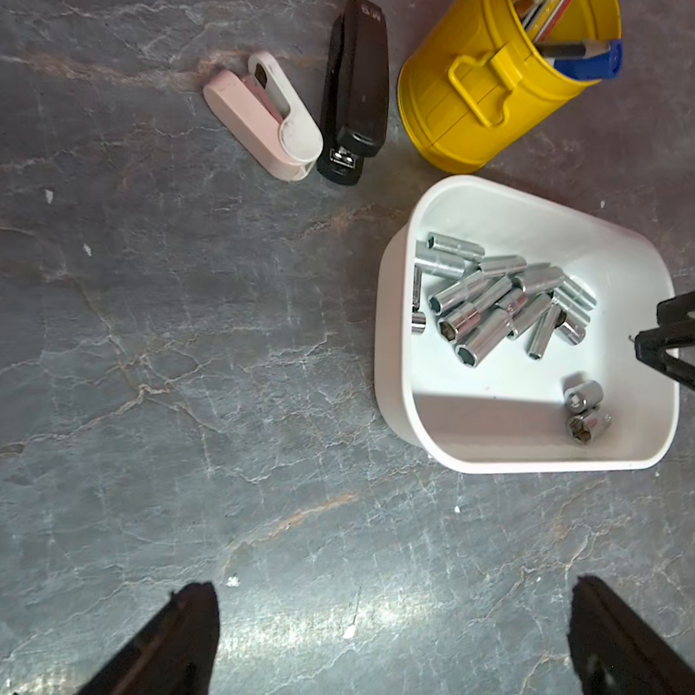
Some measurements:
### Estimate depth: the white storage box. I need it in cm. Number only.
33.3

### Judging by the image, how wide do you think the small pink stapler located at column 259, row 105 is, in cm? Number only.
4.2

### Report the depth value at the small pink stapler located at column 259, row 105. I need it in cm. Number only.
25.3

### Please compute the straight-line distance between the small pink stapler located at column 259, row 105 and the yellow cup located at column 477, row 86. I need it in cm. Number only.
12.9

